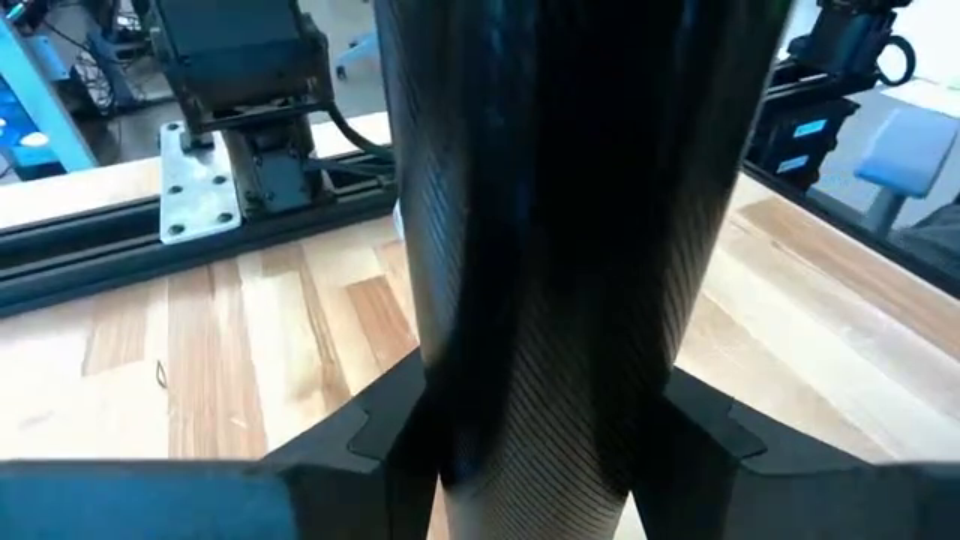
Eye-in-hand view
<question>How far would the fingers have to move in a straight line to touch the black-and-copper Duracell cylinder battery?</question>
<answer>7.3 cm from the fingertips.</answer>
